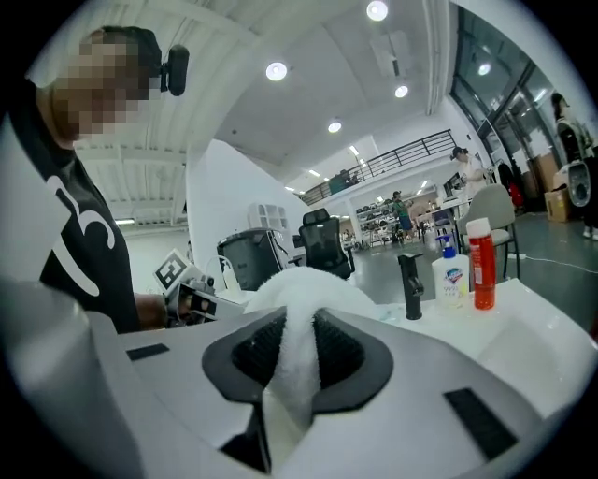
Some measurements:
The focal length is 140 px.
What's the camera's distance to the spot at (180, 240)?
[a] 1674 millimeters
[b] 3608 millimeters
b
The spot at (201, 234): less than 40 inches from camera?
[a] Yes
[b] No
b
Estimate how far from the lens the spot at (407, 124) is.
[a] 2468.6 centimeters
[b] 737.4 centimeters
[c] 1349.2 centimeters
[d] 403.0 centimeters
d
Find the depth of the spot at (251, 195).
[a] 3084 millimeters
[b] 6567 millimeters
a
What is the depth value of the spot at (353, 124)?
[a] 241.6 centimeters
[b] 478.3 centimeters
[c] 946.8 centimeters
b
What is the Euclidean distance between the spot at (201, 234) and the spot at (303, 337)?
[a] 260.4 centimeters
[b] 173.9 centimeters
b
